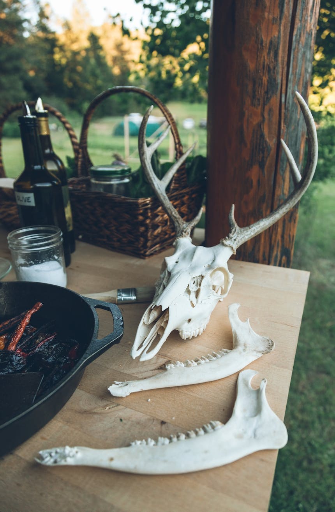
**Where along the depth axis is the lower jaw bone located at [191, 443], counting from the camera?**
about 18 in

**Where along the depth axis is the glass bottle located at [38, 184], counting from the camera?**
about 30 in

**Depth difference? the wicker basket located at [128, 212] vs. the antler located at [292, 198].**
about 5 in

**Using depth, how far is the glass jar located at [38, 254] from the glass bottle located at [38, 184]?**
about 5 in

